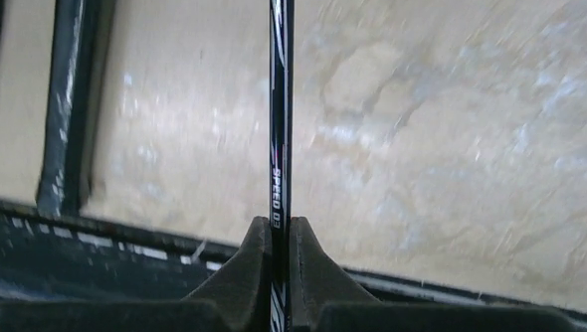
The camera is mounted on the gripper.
pixel 147,135 distance from viewpoint (cm): 25.6
foreground pick, pixel 137,254 vs pixel 394,5: pixel 394,5
pixel 101,254 range from camera (cm): 29.3
estimated 3D distance, pixel 101,254 to pixel 394,5 (cm): 24.2
pixel 396,318 depth estimate (cm): 3.3
pixel 267,122 / pixel 137,254 distance (cm): 13.4
pixel 396,318 to pixel 375,239 straight line (cm): 22.5
